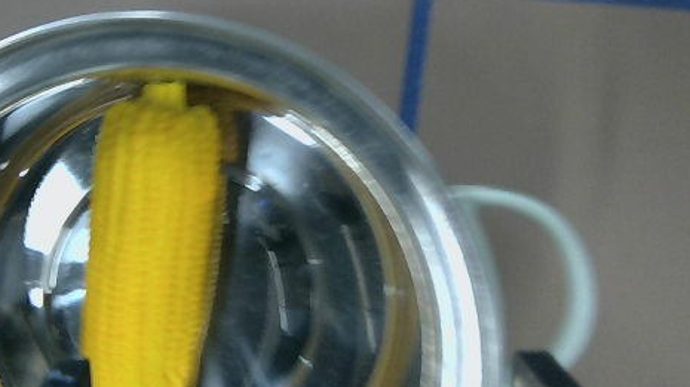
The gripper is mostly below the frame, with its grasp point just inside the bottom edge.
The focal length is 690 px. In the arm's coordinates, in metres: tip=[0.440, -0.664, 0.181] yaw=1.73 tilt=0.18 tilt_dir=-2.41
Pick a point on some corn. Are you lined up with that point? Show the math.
Corn: at (156, 186)
Going straight down, the gripper lands at: (309, 266)
Error right in the picture ≈ -0.058 m
Error up in the picture ≈ 0.039 m
Picture right, in the arm's axes = (cos(yaw), sin(yaw)) = (cos(1.73), sin(1.73)) = (-0.159, 0.987)
Picture up, in the arm's axes = (-sin(yaw), cos(yaw)) = (-0.987, -0.159)
Move = error right · picture right + error up · picture up = -0.058 · (-0.159, 0.987) + 0.039 · (-0.987, -0.159) = (-0.029, -0.063) m
Goal = tip + move = (0.440, -0.664) + (-0.029, -0.063) = (0.411, -0.727) m
Distance to move = √((-0.029)² + (-0.063)²) = 0.069 m
Lined up (within 0.02 m)? 0.069 ≥ 0.02, so no
